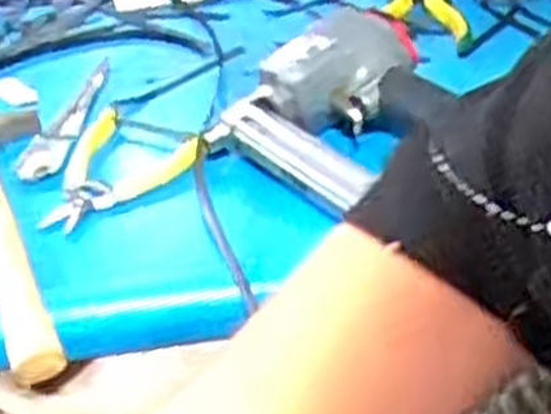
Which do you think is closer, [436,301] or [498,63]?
[436,301]

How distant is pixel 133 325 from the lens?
611 mm

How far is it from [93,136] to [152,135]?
0.04 metres

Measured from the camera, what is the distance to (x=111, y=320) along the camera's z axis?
1.996 ft

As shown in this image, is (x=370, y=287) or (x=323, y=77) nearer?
(x=370, y=287)

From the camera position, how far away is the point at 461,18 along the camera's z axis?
0.88 m

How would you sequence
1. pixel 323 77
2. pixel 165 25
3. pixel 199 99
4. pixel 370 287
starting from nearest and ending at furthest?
1. pixel 370 287
2. pixel 323 77
3. pixel 199 99
4. pixel 165 25

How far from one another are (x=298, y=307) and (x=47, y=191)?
12.85 inches

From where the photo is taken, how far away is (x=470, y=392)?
397 millimetres

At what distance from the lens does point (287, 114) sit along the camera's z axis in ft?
2.38

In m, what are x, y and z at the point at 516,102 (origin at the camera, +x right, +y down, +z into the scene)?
(0.086, -0.037, 0.368)

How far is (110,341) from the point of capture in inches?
24.31

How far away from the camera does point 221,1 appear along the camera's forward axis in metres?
0.94

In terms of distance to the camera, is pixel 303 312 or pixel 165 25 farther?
pixel 165 25

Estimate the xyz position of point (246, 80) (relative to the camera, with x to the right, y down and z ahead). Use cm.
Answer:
(-2.3, -10.1, 82.7)

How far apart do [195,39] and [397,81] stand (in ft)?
0.76

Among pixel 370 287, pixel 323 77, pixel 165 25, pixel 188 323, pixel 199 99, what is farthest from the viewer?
pixel 165 25

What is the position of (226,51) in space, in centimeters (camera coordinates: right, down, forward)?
(-4.1, -12.9, 85.7)

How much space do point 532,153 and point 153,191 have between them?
0.38 m

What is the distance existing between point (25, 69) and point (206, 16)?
6.51 inches

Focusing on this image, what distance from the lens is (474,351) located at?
39.5 centimetres

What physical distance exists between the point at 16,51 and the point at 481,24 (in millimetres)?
399

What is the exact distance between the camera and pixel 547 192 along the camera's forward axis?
13.44 inches
